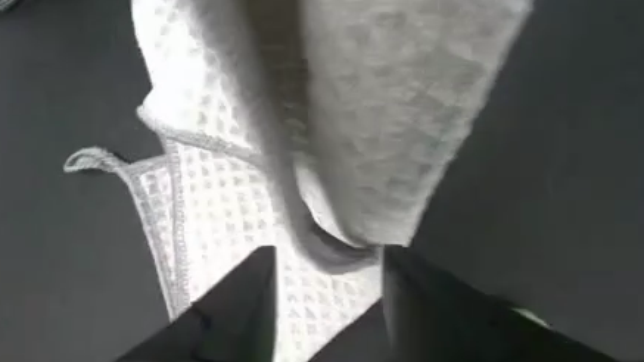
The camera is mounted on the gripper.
The camera is separated from the point at [576, 239] by 22.5 centimeters.
In terms of distance to the camera, between the point at [180, 136] and the point at [255, 352] the larger belongs to the point at [180, 136].
Looking at the point at [518, 64] and the point at [398, 281], what sits nearer the lens is the point at [398, 281].
The actual distance between the point at [180, 136] and the point at [518, 64] is close to 16.3 centimeters.
